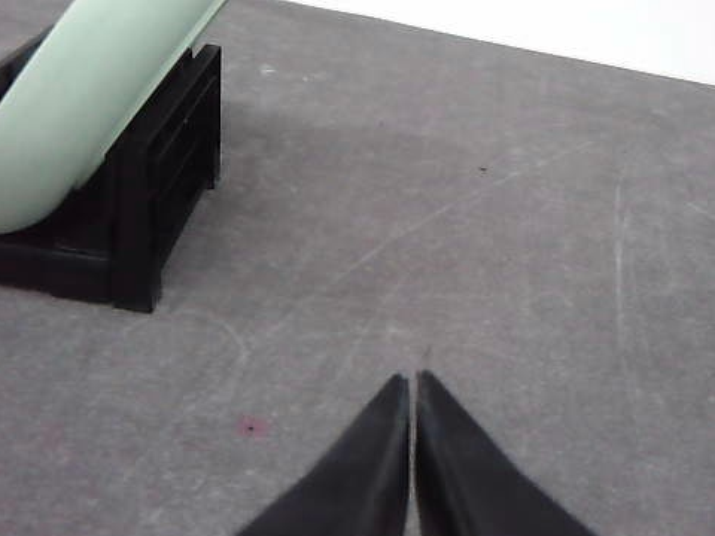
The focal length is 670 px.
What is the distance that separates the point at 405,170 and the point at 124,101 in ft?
0.769

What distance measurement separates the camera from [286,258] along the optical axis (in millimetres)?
342

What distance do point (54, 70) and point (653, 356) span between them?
0.277 m

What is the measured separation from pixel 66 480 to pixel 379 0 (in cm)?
55.5

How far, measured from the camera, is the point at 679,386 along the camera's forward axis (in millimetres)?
304

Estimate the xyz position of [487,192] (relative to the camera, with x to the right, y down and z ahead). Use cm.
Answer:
(8.4, -4.8, 42.5)

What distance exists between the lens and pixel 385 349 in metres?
0.300

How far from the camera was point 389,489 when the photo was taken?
0.288 feet

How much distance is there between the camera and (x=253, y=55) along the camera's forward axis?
1.804 ft

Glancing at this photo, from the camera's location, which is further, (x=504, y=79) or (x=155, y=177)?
(x=504, y=79)

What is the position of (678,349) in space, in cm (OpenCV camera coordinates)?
(15.9, 4.0, 32.5)

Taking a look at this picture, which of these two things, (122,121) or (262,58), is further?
(262,58)

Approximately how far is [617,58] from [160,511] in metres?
0.614

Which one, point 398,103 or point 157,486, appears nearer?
point 157,486

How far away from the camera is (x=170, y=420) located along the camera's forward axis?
0.840ft

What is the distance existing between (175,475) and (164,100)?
0.490ft

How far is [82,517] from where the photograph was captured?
0.223 metres

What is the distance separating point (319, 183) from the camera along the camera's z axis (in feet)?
1.327

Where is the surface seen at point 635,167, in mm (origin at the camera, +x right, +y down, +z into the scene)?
(207, -75, 486)

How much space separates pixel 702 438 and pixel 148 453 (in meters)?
0.221

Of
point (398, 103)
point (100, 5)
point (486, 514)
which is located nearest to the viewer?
point (486, 514)

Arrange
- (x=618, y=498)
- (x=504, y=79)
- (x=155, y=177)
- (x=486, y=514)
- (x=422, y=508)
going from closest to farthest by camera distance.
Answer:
(x=486, y=514) → (x=422, y=508) → (x=618, y=498) → (x=155, y=177) → (x=504, y=79)

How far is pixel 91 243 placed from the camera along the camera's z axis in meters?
0.291
